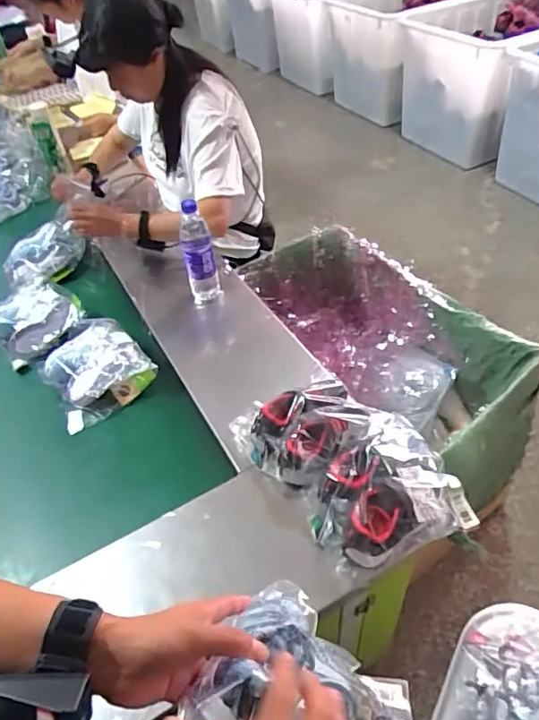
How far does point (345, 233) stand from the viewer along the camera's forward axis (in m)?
1.44

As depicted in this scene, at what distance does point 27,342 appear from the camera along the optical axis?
1106 millimetres

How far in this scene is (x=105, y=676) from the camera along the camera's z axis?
39.9 cm

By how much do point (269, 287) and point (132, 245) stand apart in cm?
40.1

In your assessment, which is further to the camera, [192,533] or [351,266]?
[351,266]

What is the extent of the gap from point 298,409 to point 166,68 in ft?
2.97

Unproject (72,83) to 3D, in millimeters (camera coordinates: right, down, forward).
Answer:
(-821, -1148, 2123)

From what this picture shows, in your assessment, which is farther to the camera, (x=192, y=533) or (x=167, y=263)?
(x=167, y=263)

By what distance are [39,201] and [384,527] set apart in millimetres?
1442

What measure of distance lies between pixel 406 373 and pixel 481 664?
2.492 ft

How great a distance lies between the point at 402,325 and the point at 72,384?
84.5 cm

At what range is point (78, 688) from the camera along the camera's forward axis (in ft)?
1.20

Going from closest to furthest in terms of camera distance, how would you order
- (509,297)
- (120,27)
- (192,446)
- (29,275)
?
(192,446) → (120,27) → (29,275) → (509,297)

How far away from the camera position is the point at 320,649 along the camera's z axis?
1.509 feet

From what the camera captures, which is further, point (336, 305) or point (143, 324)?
point (336, 305)

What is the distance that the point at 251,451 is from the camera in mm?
867

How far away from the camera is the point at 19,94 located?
2.17 meters

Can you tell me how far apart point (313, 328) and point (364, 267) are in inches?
9.20

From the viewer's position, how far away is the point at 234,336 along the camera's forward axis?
1.16 meters

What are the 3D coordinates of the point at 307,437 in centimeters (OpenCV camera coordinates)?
(5.8, 11.8, 78.1)

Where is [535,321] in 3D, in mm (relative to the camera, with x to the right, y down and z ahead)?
(1077, -157, 2069)

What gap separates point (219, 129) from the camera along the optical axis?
1166 millimetres

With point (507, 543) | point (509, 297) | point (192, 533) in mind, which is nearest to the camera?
point (192, 533)
